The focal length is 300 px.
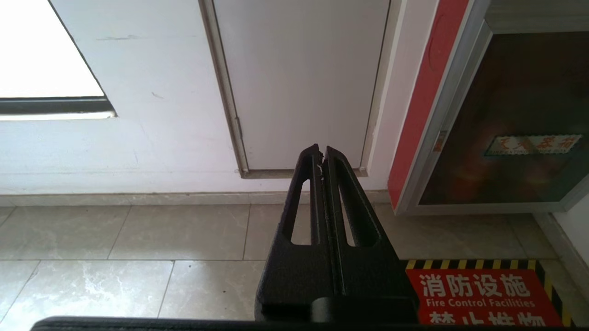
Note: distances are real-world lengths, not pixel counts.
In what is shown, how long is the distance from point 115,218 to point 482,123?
1556mm

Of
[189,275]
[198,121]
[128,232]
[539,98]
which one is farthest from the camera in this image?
[128,232]

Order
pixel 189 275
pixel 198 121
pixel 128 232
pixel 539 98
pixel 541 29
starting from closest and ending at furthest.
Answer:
pixel 541 29, pixel 539 98, pixel 198 121, pixel 189 275, pixel 128 232

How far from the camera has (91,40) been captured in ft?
2.894

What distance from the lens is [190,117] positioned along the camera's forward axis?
42.70 inches

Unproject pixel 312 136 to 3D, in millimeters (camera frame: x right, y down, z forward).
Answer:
(65, -119, 1187)

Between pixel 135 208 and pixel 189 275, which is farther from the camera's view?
pixel 135 208

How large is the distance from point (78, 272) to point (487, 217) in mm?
1794

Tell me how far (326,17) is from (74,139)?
1.070m

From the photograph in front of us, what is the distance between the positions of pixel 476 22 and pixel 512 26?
0.083 metres

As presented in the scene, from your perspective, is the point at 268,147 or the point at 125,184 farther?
the point at 125,184

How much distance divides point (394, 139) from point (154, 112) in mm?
897

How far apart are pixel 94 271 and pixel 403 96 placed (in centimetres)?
140.8

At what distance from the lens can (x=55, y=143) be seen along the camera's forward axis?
119.4 centimetres

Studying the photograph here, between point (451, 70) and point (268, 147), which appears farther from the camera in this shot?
point (268, 147)

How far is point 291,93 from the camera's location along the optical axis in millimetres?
1043

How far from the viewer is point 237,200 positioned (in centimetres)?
142.5

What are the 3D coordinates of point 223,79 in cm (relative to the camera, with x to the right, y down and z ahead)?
(-24.4, -29.2, 100.6)

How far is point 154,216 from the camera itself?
1413 mm

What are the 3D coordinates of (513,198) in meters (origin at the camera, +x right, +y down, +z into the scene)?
(0.827, 0.123, 1.130)

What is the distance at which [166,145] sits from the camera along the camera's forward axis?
46.71 inches

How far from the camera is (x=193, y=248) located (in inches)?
51.10

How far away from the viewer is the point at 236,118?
44.28 inches
